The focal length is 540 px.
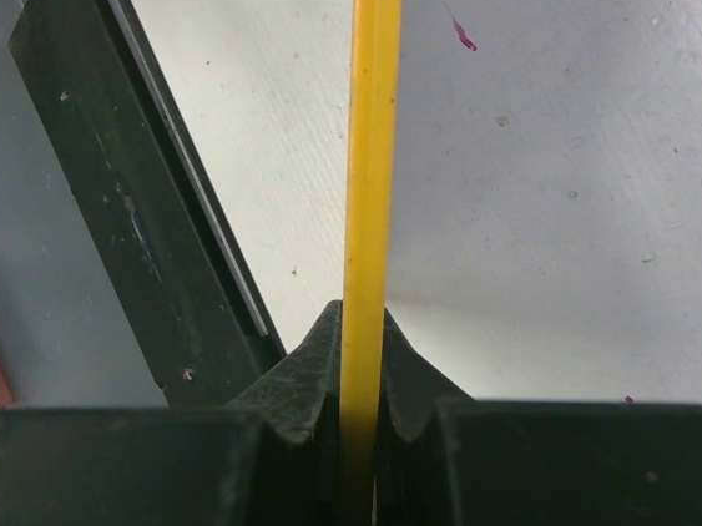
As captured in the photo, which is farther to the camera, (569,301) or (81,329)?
(81,329)

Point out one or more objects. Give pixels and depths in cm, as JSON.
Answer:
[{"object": "black rail", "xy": [142, 201], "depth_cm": 40.8}]

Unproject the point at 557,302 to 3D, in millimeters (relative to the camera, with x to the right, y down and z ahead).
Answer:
(91, 17, 234)

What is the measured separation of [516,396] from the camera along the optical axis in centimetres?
25.8

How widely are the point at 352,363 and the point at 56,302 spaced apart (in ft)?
1.809

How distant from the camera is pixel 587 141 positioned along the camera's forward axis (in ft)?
0.689

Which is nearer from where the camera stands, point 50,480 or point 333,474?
point 50,480

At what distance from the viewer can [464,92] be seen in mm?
236

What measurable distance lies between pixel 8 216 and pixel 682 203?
1.999ft

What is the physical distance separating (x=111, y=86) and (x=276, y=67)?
0.549 feet

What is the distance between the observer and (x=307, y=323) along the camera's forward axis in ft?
1.098

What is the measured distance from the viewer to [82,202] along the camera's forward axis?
18.15 inches

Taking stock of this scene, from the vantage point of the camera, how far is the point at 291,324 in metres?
0.343

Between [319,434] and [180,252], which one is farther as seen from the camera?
[180,252]

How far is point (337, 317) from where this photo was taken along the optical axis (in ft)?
0.446

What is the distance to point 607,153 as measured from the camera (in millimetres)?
207

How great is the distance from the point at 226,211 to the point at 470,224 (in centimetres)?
17.4

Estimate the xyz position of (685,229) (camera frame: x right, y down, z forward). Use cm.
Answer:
(12.5, -1.2, 19.7)
